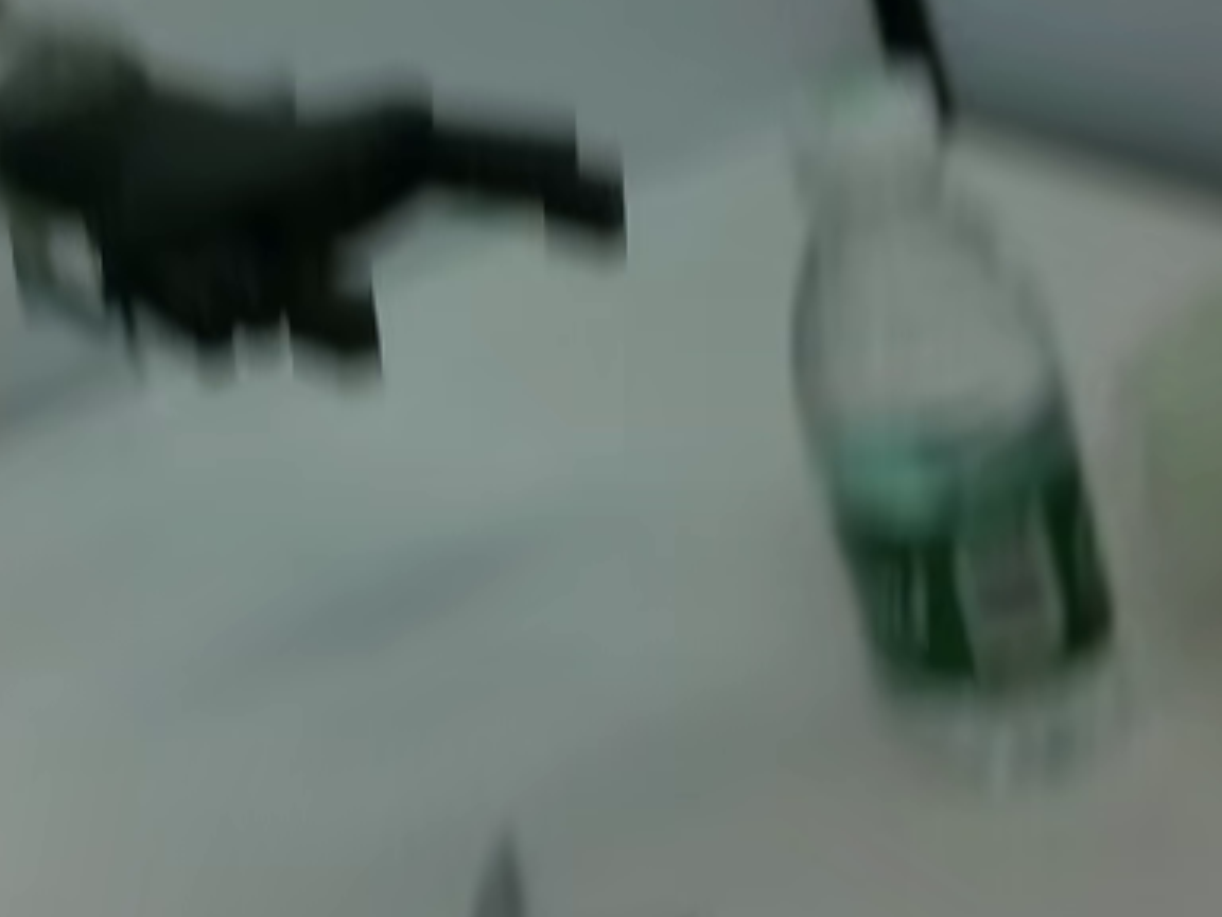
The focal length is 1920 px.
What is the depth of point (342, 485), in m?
0.651
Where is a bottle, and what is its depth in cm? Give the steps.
Position in the image: (924, 351)
Opposite edges: (850, 97), (1037, 782)
Size in the image = sqrt((1037 - 850)^2 + (782 - 97)^2) = 710 px
Actual size: about 15.8 cm
Distance from the camera = focal length * actual size / size in the image = 1920 * 15.8 / 710 = 42.7 cm
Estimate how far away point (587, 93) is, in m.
0.923
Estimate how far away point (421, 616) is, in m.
0.564
